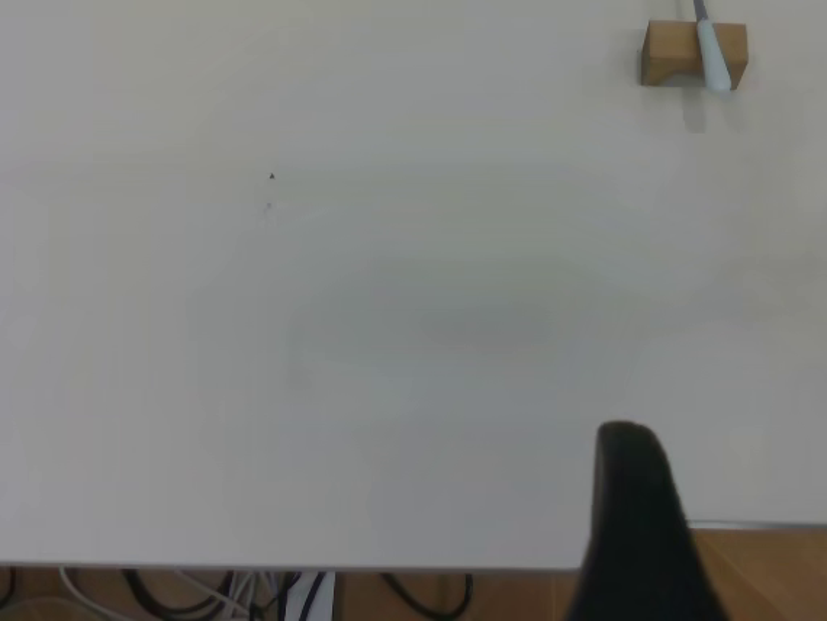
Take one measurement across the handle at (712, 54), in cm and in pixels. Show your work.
Real size: about 4.7 cm
Opposite edges: (707, 19), (719, 91)
Size in pixels = sqrt((719 - 707)^2 + (91 - 19)^2) = 73 px
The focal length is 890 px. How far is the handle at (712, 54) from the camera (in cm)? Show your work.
Depth = focal length * real size / size in pixels = 890 * 4.7 / 73 = 57.3 cm
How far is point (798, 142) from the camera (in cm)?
55.3
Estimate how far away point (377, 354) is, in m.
0.500
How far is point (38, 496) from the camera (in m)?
0.473
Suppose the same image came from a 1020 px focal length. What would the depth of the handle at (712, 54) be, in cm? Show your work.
Depth = focal length * real size / size in pixels = 1020 * 4.7 / 73 = 65.7 cm
